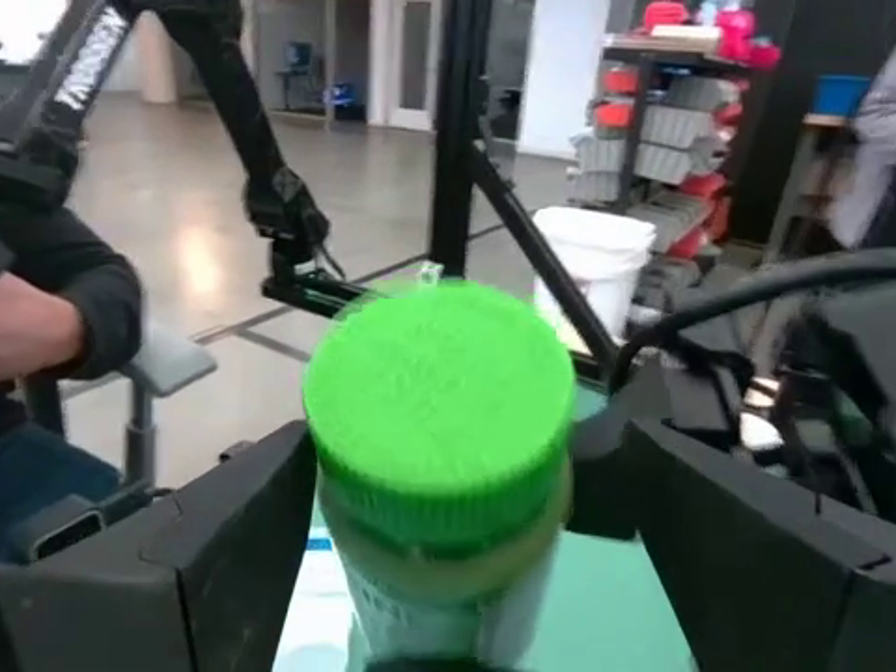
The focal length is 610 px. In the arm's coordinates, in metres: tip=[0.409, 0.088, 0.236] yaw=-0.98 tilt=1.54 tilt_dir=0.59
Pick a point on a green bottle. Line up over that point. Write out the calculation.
Green bottle: at (437, 383)
Going straight down, the gripper lands at: (468, 442)
Offset right in the image: about -0.008 m
Offset up in the image: about -0.009 m (measured parallel to the ground, though from here the point appears above the landing spot)
Image right, in the arm's axes = (cos(yaw), sin(yaw)) = (cos(-0.98), sin(-0.98)) = (0.557, -0.830)
Image up, in the arm's axes = (-sin(yaw), cos(yaw)) = (0.830, 0.557)
Move = offset right * image right + offset up * image up = -0.008 * (0.557, -0.830) + (-0.009) * (0.830, 0.557) = (-0.012, 0.002) m
Goal = tip + move = (0.409, 0.088) + (-0.012, 0.002) = (0.397, 0.090) m
Length of the move = sqrt((-0.012)^2 + 0.002^2) = 0.012 m
Lined up to begin with (within 0.02 m)? 0.012 < 0.02, so yes
